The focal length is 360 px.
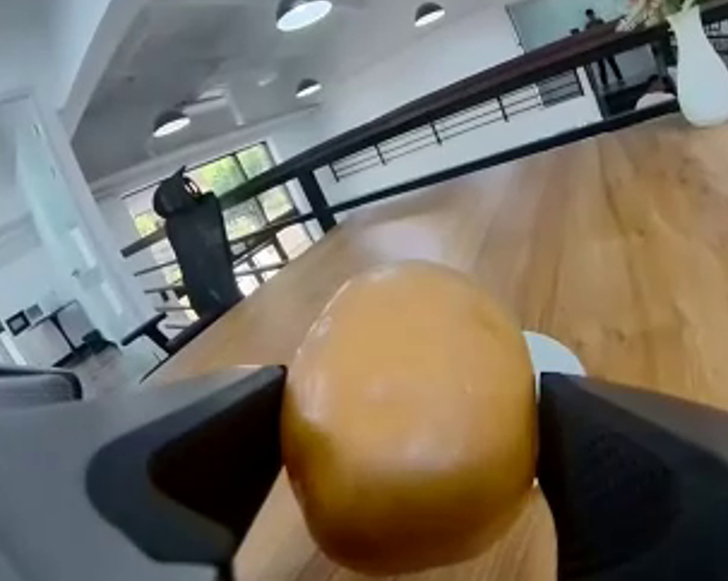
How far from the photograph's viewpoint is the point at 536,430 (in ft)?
0.290

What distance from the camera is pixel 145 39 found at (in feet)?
11.631

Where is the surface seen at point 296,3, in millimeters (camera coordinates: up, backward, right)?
(2279, -2349, -623)

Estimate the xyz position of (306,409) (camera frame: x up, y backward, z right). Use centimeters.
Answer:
(-2.9, -9.1, -1.4)

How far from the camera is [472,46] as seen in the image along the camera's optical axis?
4.416 metres

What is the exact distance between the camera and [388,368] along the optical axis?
0.283 ft

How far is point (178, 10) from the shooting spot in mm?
3266

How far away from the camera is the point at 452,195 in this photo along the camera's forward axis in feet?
2.487

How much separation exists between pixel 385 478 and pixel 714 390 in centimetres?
23.4

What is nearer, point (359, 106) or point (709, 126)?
point (709, 126)

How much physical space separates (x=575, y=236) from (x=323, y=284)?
42.2cm

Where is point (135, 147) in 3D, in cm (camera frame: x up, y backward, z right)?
(189.6, -463.4, -339.4)

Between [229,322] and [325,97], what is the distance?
609.0 cm

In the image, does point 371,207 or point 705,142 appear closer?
point 705,142

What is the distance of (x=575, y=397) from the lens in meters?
0.075

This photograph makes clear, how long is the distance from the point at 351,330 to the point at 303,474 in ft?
0.123

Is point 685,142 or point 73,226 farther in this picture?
point 73,226

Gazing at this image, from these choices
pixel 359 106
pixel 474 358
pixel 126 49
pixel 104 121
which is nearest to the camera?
pixel 474 358

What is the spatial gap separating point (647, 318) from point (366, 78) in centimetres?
631.5

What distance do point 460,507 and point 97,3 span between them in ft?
8.256

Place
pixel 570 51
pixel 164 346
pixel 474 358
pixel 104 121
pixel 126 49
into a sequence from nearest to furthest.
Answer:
pixel 474 358, pixel 570 51, pixel 164 346, pixel 126 49, pixel 104 121

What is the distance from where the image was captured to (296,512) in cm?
27.5

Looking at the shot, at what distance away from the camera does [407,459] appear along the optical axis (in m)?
0.079
